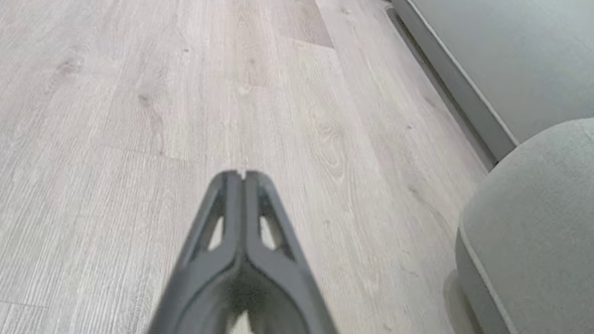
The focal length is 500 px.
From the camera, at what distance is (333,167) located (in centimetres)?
97.1

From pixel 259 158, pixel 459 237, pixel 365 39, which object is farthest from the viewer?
pixel 365 39

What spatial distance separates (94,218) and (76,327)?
6.65 inches

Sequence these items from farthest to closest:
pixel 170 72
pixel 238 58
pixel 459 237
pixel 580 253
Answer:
pixel 238 58 > pixel 170 72 > pixel 459 237 > pixel 580 253

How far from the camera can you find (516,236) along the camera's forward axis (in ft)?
2.14

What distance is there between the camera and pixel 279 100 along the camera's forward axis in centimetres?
109.5

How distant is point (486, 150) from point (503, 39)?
0.26m

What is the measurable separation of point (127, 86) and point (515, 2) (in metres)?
0.89

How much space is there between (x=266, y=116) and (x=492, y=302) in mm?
551

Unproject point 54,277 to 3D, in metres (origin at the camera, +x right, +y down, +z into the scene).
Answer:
(-0.304, 0.139, 0.606)

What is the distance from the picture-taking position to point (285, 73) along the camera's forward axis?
1.19 m

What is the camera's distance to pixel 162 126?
0.89 meters

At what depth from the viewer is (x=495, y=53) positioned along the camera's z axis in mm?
1159

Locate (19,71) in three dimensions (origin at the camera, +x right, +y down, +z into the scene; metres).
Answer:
(-0.520, -0.177, 0.870)

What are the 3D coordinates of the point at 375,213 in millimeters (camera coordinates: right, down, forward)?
(136, 81, 903)

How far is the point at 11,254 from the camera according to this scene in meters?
0.61

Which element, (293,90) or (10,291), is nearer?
(10,291)

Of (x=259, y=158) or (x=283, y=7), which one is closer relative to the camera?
(x=259, y=158)

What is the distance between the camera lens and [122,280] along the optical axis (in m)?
0.64

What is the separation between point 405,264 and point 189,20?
81.8cm

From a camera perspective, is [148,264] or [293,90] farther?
[293,90]

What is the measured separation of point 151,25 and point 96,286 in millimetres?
741

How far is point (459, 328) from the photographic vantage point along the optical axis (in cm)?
77.0
